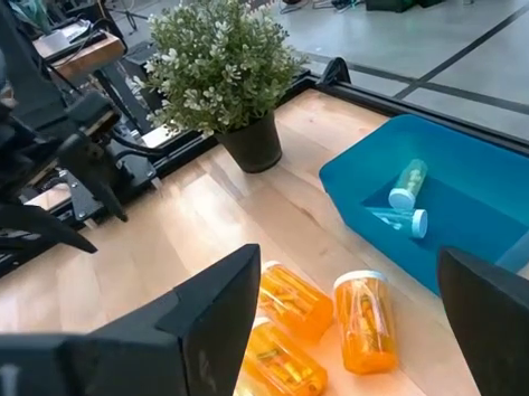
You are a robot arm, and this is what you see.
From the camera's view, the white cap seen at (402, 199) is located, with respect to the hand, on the right.
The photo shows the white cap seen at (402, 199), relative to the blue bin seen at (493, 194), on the left.
